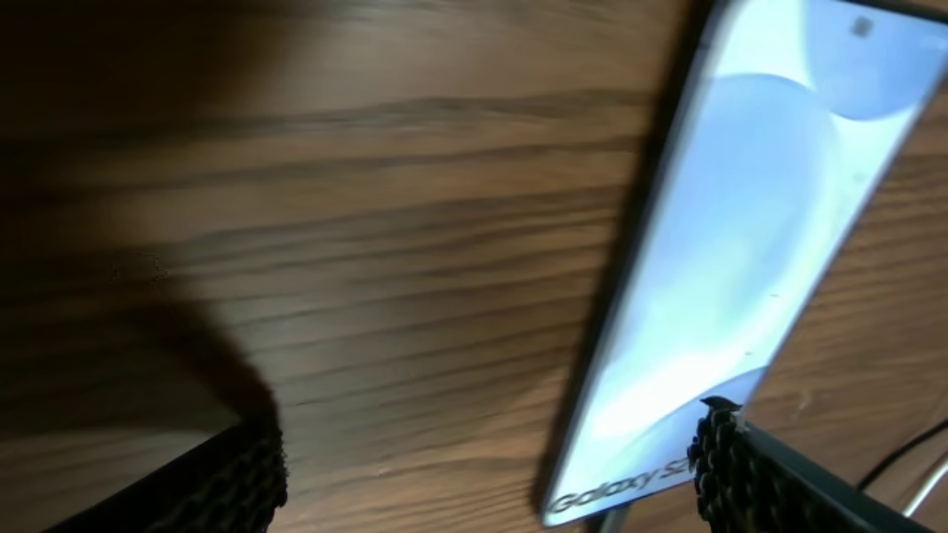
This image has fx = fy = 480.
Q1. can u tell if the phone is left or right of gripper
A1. Right

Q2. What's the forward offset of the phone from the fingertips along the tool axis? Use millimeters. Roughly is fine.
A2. Roughly 29 mm

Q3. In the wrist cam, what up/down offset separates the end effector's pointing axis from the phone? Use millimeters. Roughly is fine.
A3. Up by 65 mm

